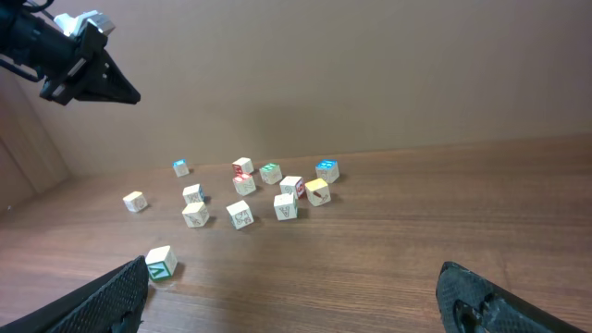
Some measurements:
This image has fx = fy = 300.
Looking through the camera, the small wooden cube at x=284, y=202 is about 451 millimetres away.
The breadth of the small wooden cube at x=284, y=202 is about 35 millimetres.
